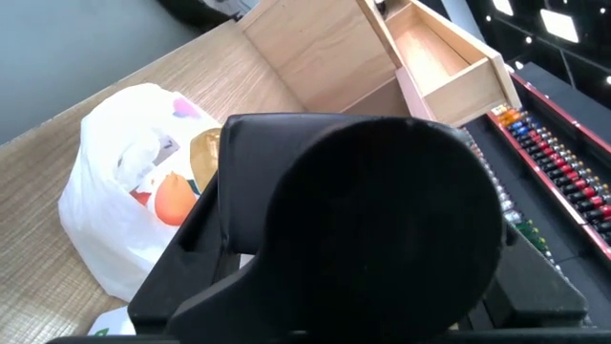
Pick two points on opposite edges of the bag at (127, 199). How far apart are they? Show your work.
True size ≈ 18.1 cm
Edges: (102, 287), (160, 88)
Size in the image = √((160 − 102)² + (287 − 88)²) = 207 px
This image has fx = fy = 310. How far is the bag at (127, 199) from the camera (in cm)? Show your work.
Depth = focal length × true size ÷ size in the image = 310 × 18.1 ÷ 207 = 27.1 cm
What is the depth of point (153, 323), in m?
0.07
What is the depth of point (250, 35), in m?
0.74
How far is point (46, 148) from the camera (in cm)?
27.4
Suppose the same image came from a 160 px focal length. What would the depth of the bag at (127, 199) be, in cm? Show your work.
Depth = focal length × true size ÷ size in the image = 160 × 18.1 ÷ 207 = 14.0 cm
